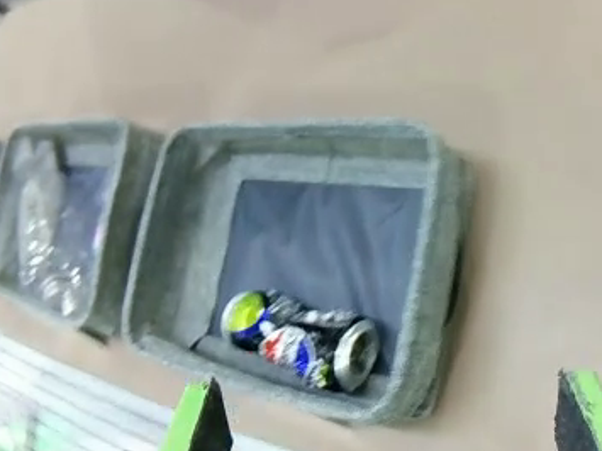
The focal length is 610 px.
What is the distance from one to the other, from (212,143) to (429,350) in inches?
11.77

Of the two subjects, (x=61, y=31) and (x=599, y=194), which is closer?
(x=599, y=194)

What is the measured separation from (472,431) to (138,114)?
564 millimetres

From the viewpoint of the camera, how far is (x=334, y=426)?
51.0cm

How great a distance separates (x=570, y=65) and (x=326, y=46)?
257 mm

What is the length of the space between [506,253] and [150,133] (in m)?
0.380

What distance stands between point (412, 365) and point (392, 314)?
0.292 feet

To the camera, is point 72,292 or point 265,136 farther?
point 72,292

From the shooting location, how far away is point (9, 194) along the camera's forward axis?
0.774 metres

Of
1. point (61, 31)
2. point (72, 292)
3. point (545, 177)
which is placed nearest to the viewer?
point (545, 177)

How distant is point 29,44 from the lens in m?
1.037

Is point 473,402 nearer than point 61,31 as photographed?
Yes

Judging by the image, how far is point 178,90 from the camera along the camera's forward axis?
73.8 cm

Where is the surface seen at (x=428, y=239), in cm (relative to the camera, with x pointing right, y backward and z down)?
(8.6, -40.9, 1.0)

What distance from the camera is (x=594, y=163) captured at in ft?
1.430

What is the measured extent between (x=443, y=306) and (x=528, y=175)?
0.129 meters

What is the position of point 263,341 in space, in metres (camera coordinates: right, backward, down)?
(-0.032, -0.504, 0.096)

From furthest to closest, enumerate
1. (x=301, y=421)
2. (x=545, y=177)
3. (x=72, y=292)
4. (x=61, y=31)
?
(x=61, y=31)
(x=72, y=292)
(x=301, y=421)
(x=545, y=177)

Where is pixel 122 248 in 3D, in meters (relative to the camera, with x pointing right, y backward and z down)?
(-0.181, -0.607, 0.023)

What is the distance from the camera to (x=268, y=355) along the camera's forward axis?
0.505 metres

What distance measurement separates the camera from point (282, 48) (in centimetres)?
65.7

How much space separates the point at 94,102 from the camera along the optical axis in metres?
0.846

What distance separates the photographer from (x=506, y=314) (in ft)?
1.474
